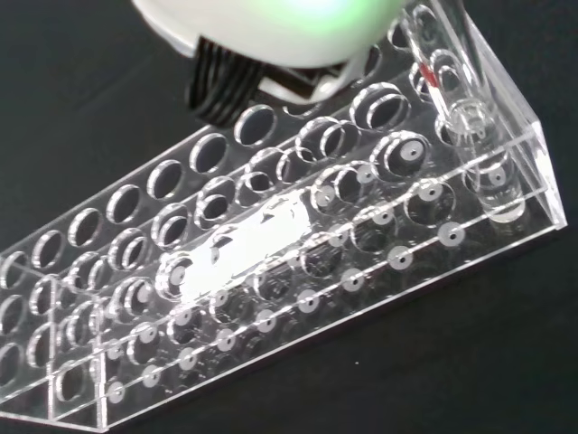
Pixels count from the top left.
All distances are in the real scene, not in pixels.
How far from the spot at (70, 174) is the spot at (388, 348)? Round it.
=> 0.28m
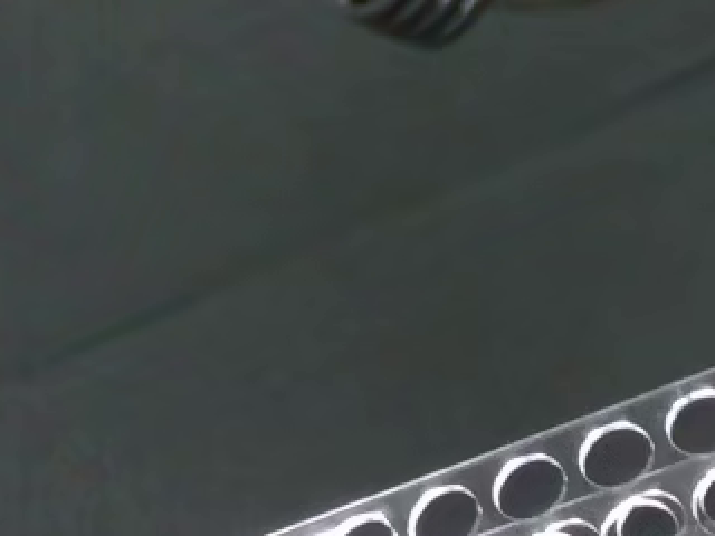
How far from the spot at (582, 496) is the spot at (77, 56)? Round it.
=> 0.46m
